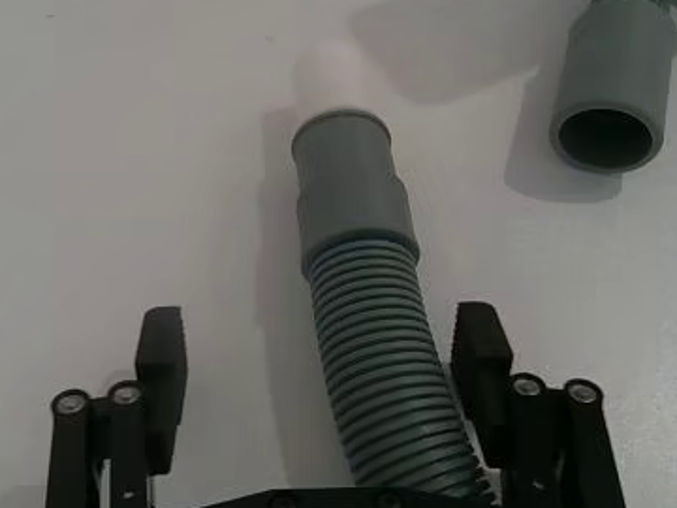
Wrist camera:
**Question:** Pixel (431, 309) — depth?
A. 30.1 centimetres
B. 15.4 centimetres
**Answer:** B

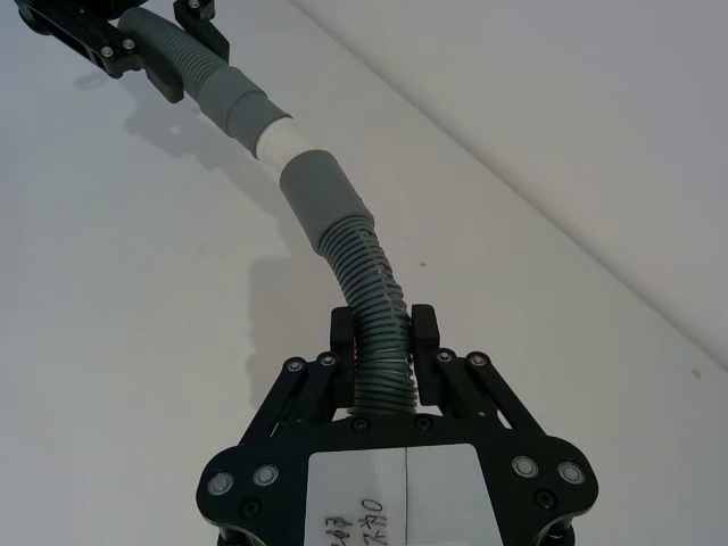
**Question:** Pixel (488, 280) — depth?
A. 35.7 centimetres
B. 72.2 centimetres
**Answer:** A

